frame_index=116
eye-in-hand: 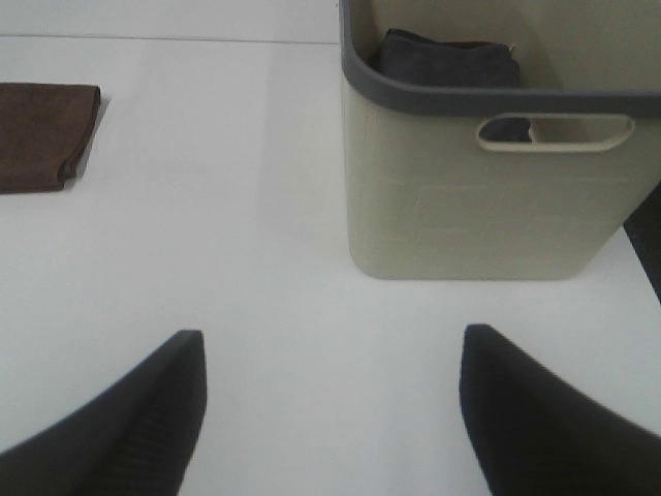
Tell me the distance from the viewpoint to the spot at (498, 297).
About 0.444 meters.

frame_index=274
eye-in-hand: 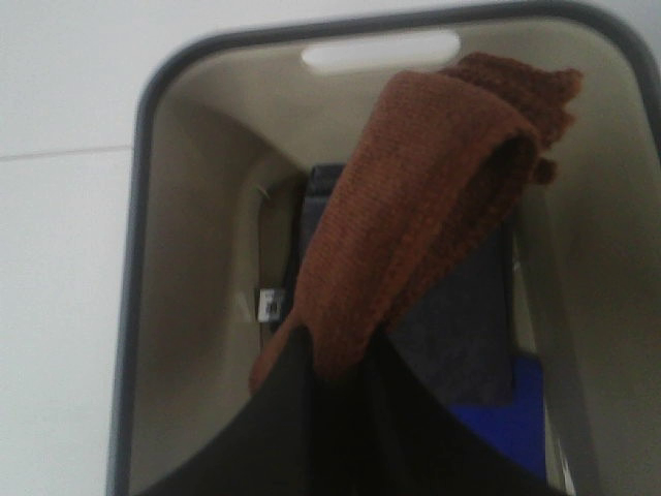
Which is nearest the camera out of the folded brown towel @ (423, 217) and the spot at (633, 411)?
I'd say the folded brown towel @ (423, 217).

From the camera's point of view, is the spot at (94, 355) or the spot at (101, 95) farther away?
The spot at (101, 95) is further.

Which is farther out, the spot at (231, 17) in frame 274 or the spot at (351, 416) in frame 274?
The spot at (231, 17) in frame 274 sits farther back.

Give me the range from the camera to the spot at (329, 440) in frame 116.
I'd say 0.367 meters.

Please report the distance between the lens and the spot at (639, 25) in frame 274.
About 0.458 meters from the camera.

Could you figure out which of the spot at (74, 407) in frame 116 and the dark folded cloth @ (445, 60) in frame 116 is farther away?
My answer is the dark folded cloth @ (445, 60) in frame 116.

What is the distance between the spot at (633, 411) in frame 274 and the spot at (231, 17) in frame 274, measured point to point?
It's about 0.481 meters.

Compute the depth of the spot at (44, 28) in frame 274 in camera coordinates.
Its depth is about 0.552 meters.

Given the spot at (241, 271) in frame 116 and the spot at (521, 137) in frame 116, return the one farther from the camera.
The spot at (521, 137) in frame 116, it's more distant.

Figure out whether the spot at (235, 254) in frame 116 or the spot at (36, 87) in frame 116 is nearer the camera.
The spot at (235, 254) in frame 116.

